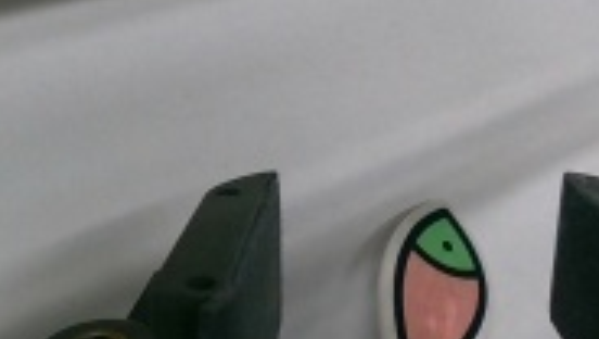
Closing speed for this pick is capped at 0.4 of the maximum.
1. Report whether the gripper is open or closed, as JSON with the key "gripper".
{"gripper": "open"}
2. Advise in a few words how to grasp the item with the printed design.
Grip its sides gently
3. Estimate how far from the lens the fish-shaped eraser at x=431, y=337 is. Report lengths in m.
Estimated at 0.124 m.
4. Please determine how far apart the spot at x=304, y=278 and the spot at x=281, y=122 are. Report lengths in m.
Just about 0.032 m.
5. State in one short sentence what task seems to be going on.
The gripper seems to be moving in to pick up a small fish-shaped item.
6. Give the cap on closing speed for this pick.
0.4 of the maximum
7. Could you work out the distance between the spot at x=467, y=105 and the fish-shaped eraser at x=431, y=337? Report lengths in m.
Straight line: 0.058 m.
